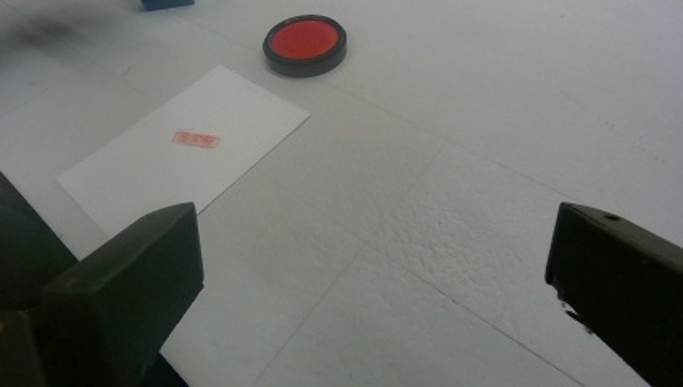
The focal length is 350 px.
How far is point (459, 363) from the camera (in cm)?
15.9
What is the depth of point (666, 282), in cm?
6.2
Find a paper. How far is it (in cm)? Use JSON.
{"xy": [179, 157], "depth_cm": 24.2}
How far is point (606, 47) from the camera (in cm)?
27.2
